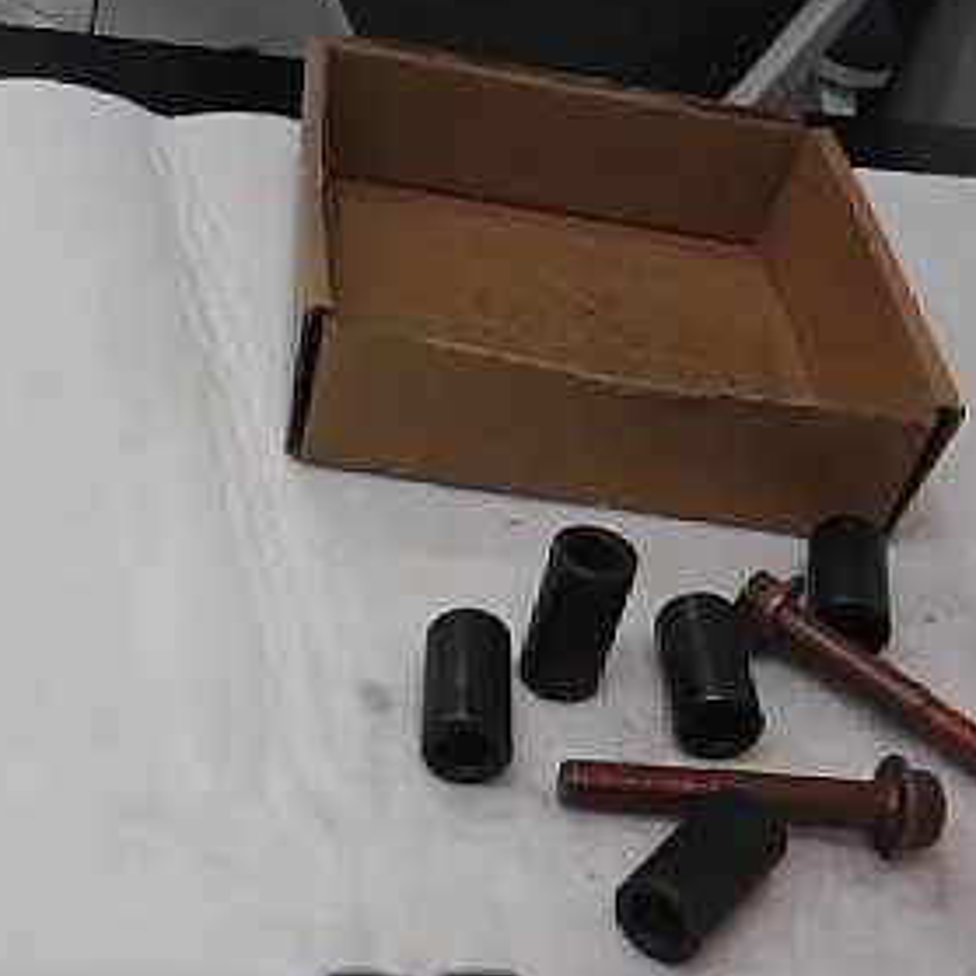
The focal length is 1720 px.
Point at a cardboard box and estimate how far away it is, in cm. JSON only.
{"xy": [582, 288], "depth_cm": 48.3}
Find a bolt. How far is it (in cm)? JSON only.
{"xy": [785, 627], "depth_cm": 36.7}
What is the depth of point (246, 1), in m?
0.733
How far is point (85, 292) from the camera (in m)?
0.435
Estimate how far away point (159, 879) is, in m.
0.295
